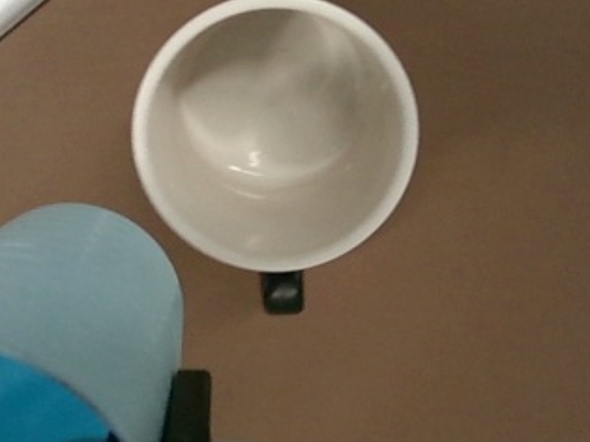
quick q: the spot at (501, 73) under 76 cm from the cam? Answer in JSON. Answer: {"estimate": true}
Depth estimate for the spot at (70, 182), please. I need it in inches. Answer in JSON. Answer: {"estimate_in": 13.0}
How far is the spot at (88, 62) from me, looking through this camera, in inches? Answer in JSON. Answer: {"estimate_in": 12.3}
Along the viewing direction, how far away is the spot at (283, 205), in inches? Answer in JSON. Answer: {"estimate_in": 12.3}
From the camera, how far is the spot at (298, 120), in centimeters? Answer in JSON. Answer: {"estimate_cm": 32.4}
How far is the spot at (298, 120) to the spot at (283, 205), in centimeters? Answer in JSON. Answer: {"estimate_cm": 4.0}
